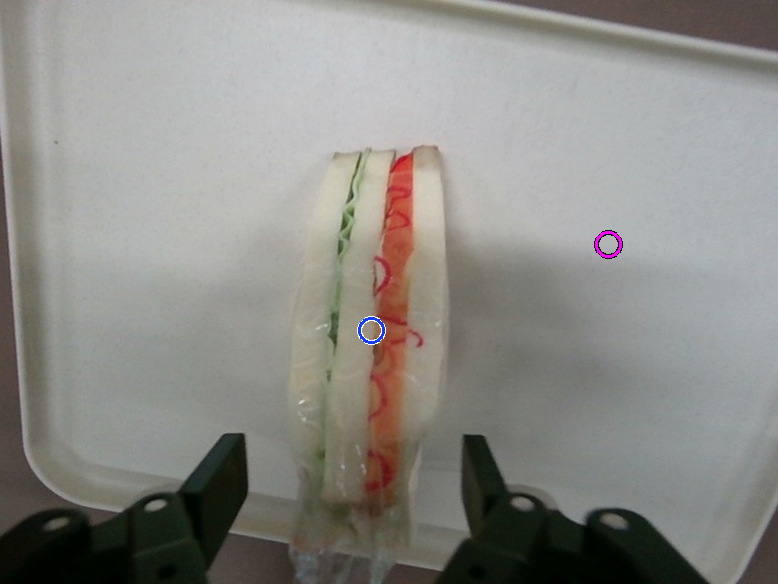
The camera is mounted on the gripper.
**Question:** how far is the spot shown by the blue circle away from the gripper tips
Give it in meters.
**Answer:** ~0.045 m

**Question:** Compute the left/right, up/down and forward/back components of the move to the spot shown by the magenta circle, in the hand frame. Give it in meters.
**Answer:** right: 0.107 m, then up: 0.068 m, then forward: 0.054 m

